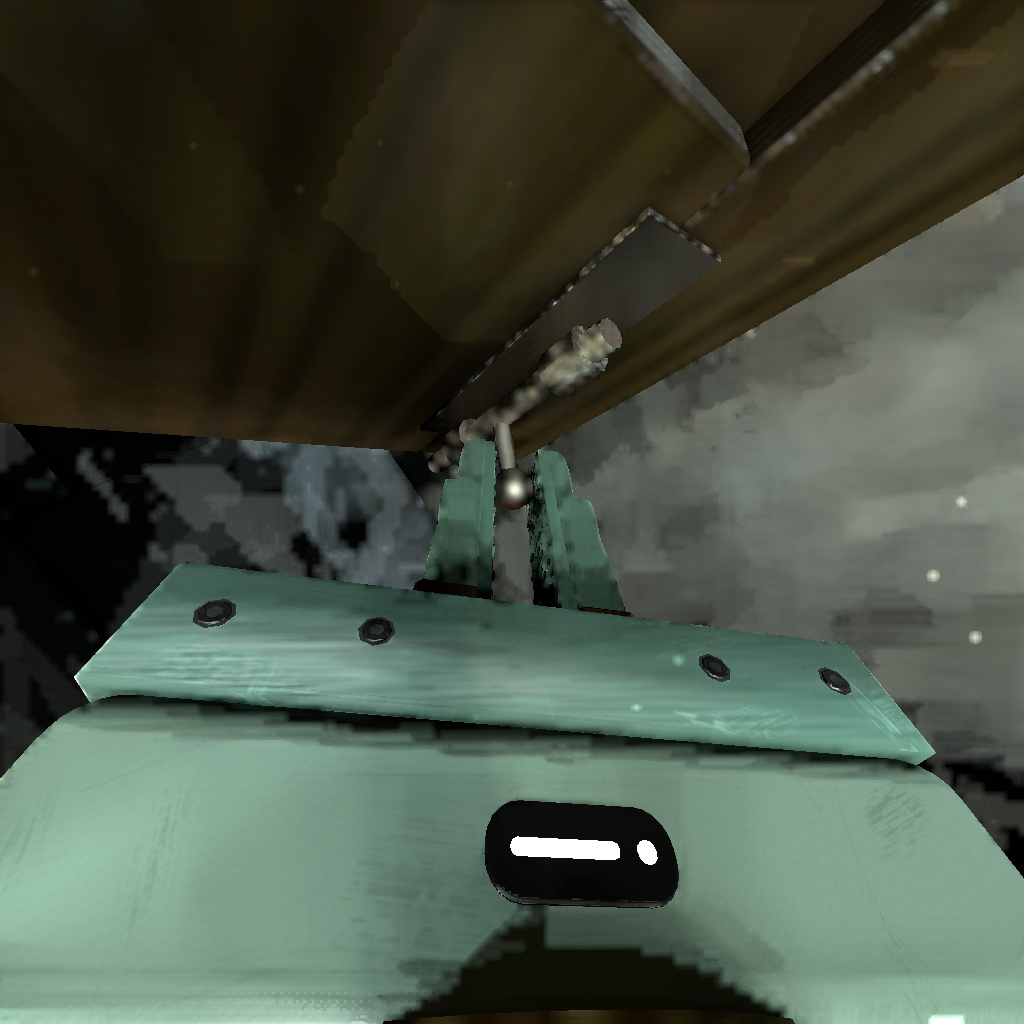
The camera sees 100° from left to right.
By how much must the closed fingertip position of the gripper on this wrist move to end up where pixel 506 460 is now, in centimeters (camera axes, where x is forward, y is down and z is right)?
(-1.2, -0.2, -0.1)

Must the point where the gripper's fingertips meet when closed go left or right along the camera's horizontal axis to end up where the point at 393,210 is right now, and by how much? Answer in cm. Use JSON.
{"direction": "left", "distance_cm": 2.0}

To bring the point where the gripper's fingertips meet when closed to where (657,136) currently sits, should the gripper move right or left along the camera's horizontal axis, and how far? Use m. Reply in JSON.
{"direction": "right", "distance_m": 0.024}

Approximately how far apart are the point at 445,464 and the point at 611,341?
0.090 m

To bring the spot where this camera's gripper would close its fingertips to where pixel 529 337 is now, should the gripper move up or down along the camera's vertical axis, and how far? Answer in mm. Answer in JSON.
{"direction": "up", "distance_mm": 32}

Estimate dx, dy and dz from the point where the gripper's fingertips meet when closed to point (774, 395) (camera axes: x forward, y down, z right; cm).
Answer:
(39.2, -13.4, 33.7)

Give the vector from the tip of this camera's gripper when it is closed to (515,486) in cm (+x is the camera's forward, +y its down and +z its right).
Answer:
(-1.8, 0.7, 0.1)

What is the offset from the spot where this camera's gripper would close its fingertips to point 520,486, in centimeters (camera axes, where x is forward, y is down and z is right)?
(-1.7, 0.7, 0.3)

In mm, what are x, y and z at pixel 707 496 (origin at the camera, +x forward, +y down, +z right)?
(674, -25, 310)

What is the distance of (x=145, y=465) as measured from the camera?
0.879 m

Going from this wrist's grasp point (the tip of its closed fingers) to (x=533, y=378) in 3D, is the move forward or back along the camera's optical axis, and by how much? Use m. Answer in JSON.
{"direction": "back", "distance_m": 0.027}

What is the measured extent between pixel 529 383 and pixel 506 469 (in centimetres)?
2.8

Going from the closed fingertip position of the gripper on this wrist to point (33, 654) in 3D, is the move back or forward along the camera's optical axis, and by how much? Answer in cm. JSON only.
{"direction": "forward", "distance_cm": 25.5}

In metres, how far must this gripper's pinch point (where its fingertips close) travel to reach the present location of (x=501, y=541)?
0.945

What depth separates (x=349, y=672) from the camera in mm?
53

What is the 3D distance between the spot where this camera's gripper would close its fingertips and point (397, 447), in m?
0.059

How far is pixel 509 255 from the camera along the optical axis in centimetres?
8.9

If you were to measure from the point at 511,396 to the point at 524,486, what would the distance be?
1.13 inches

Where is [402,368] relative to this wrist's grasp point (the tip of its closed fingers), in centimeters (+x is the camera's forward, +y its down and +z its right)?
(-2.8, -2.7, -3.1)

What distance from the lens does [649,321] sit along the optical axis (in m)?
0.121
